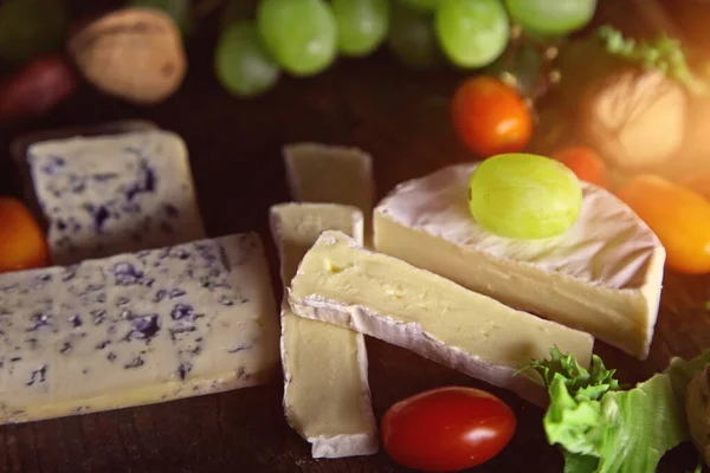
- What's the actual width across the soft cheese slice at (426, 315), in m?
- 0.019 m.
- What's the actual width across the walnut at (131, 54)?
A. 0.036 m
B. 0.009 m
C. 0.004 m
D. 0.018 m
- A
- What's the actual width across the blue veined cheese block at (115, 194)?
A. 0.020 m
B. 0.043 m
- B
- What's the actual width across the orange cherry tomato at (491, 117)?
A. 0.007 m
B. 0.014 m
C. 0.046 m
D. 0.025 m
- D
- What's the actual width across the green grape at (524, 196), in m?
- 0.020 m.
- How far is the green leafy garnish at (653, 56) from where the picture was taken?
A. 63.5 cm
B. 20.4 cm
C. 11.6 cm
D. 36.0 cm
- D
